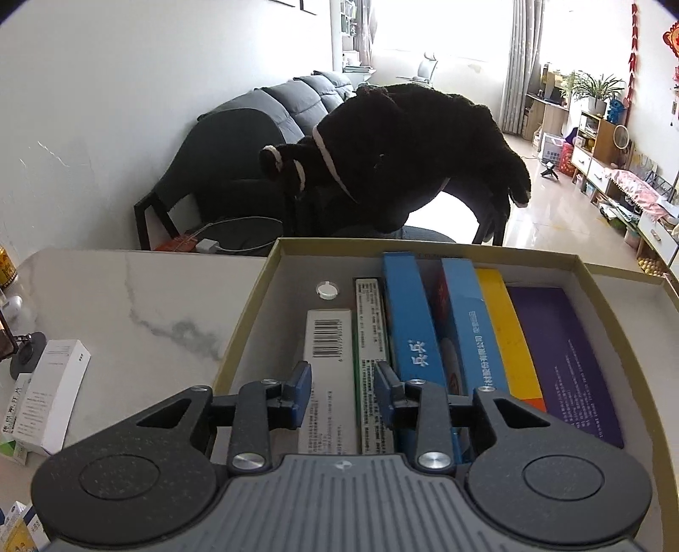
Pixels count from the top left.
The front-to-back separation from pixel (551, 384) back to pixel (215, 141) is 28.7 inches.
